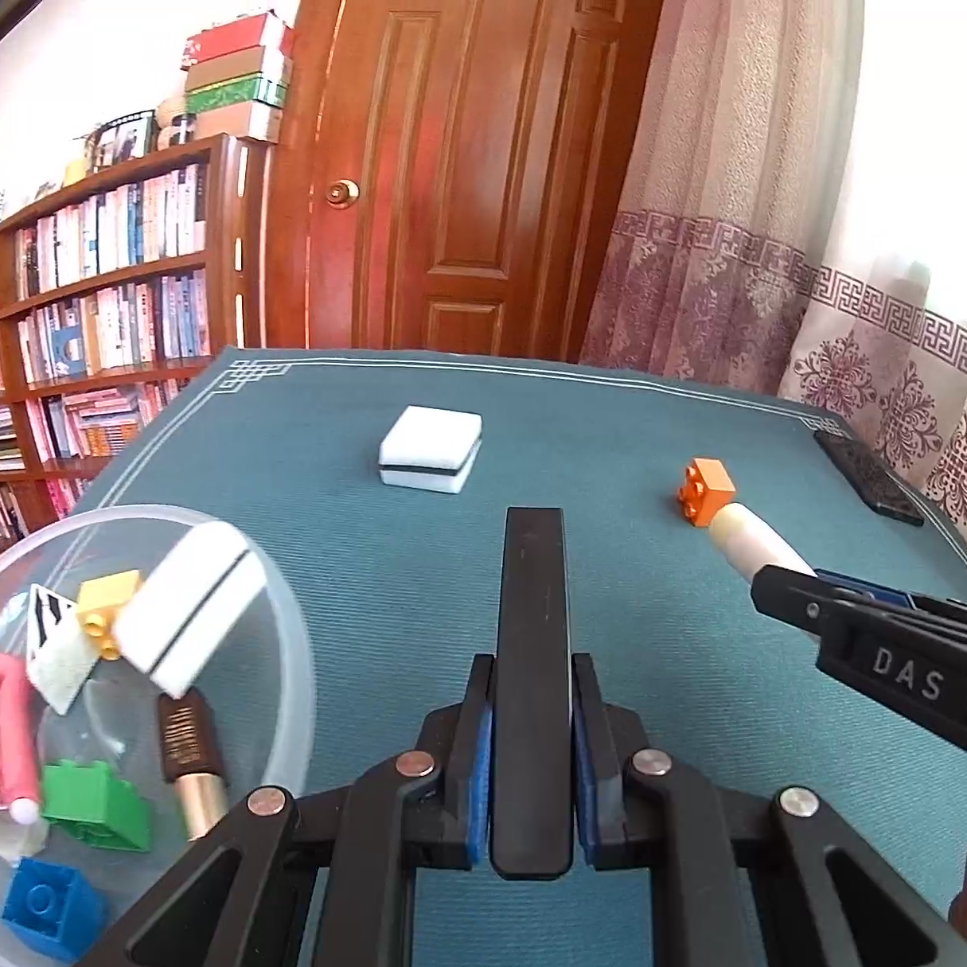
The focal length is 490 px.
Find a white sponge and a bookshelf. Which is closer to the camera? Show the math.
White sponge: pixel (430, 446), depth ≈ 27.0 cm
Bookshelf: pixel (240, 313), depth ≈ 86.8 cm
Compare the depths: 27.0 < 86.8
Closer to the camera: white sponge
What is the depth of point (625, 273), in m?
0.745
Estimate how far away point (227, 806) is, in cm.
11.8
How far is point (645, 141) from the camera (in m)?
0.595
